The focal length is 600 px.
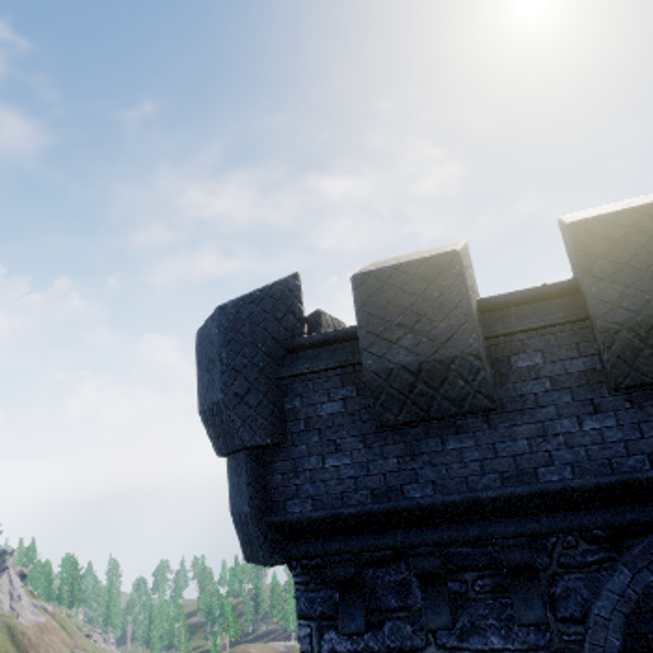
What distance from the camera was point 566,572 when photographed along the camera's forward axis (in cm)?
685

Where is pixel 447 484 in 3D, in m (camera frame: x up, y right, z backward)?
(-1.70, 1.36, -6.99)

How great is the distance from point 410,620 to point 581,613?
186 cm

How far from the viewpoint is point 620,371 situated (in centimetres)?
619

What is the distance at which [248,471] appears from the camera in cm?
775

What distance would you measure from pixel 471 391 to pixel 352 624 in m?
3.05

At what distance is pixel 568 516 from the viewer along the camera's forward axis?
6.57 metres

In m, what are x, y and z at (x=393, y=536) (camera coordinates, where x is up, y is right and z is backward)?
(-2.31, 0.77, -7.20)

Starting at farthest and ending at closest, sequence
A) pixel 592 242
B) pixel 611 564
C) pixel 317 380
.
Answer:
pixel 317 380, pixel 611 564, pixel 592 242

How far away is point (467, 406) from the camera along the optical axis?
6.74 meters

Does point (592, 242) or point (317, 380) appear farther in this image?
point (317, 380)

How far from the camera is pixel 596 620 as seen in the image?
662 centimetres

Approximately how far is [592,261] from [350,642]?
5175mm

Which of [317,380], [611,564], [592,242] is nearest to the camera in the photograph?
[592,242]

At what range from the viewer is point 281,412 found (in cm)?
785

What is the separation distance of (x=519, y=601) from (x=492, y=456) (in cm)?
149

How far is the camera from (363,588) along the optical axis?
24.8 ft

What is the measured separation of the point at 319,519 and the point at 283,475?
26.9 inches

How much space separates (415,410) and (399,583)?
6.89ft

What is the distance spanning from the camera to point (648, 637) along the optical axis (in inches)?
290

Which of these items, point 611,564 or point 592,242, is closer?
point 592,242

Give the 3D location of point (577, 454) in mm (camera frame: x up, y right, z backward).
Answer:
(-1302, 2659, -6539)

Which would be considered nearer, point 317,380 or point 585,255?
point 585,255
